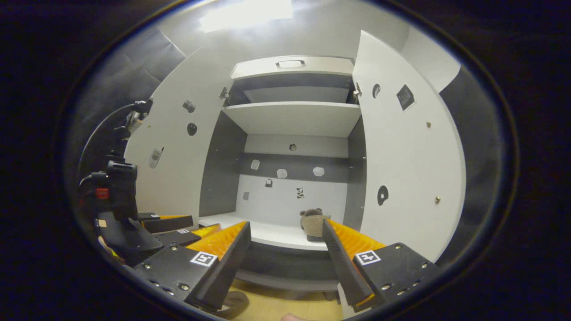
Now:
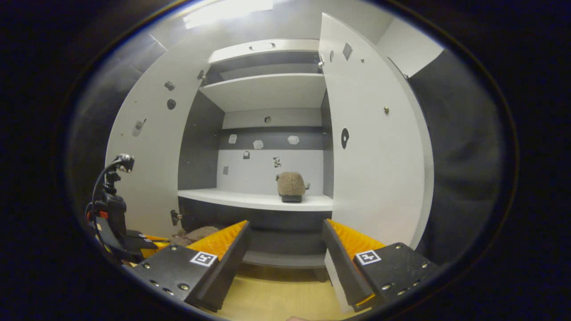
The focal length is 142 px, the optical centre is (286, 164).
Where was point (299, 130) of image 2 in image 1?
[326, 161]
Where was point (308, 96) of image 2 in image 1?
[338, 125]
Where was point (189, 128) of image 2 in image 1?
[211, 154]
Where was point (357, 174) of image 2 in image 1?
[387, 237]
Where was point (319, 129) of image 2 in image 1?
[345, 161]
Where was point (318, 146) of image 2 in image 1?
[343, 179]
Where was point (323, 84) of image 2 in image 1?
[357, 116]
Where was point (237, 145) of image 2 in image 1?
[260, 171]
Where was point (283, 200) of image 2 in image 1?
[308, 239]
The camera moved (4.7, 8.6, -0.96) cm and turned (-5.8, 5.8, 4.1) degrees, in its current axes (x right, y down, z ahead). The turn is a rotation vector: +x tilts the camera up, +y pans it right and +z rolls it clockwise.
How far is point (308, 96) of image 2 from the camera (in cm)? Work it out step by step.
Match in image 1: (338, 125)
Lens distortion: too large to triangulate
Estimated depth ≈ 52.8 cm
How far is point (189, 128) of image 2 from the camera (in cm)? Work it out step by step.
Match in image 1: (211, 154)
Lens distortion: too large to triangulate
Estimated depth ≈ 42.2 cm
